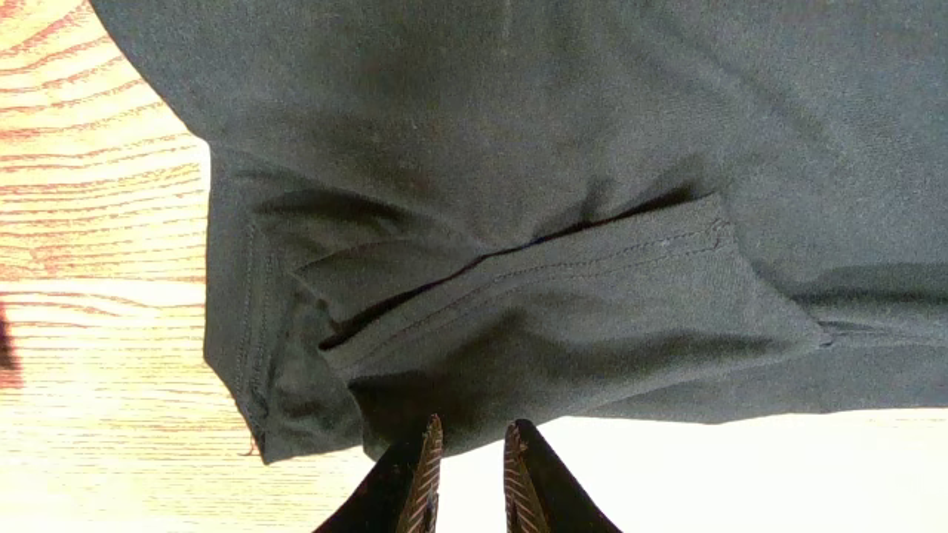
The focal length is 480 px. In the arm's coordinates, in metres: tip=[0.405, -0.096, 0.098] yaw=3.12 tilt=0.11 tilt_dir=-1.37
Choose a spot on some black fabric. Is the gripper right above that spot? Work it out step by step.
Black fabric: at (578, 206)
Spot straight below the gripper: (480, 276)
Error right in the picture ~ 0.034 m
Error up in the picture ~ 0.027 m
Picture right, in the arm's axes = (cos(yaw), sin(yaw)) = (cos(3.12), sin(3.12)) = (-1.000, 0.022)
Picture up, in the arm's axes = (-sin(yaw), cos(yaw)) = (-0.022, -1.000)
Move = error right * picture right + error up * picture up = 0.034 * (-1.000, 0.022) + 0.027 * (-0.022, -1.000) = (-0.035, -0.026) m
New position = tip + move = (0.405, -0.096) + (-0.035, -0.026) = (0.370, -0.122) m
Distance to move = sqrt((-0.035)**2 + (-0.026)**2) = 0.044 m
Lined up (within 0.02 m)? 0.044 >= 0.02, so no
